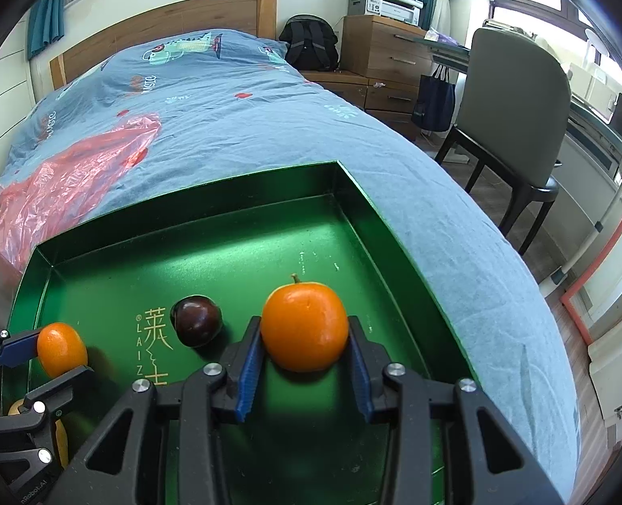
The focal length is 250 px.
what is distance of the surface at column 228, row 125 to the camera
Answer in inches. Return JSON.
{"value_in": 12.2}
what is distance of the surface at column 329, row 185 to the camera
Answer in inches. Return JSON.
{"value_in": 7.7}
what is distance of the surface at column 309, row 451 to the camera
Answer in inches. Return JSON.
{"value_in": 3.4}
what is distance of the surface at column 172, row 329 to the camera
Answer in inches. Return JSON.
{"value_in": 4.8}
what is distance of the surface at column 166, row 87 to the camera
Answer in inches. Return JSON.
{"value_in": 23.9}
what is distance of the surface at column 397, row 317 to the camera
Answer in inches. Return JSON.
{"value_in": 5.2}
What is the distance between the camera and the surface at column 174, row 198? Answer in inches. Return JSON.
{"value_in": 6.2}
